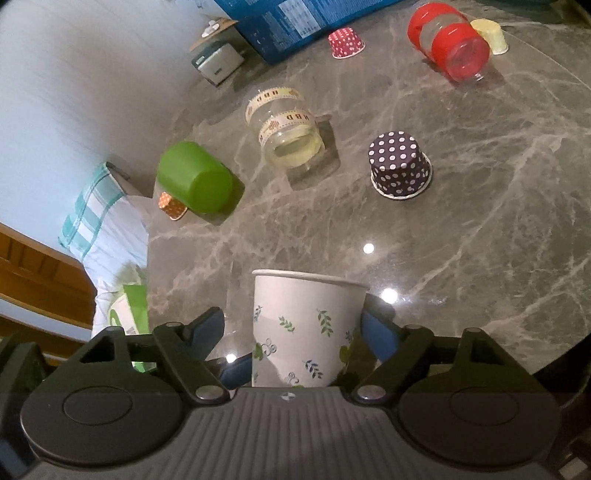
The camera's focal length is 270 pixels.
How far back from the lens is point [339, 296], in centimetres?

~12 cm

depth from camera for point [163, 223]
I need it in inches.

~15 in

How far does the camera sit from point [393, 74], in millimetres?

~242 mm

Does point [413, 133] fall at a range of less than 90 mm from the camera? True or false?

false

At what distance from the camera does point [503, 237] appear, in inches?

~6 in

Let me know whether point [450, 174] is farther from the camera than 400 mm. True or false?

false

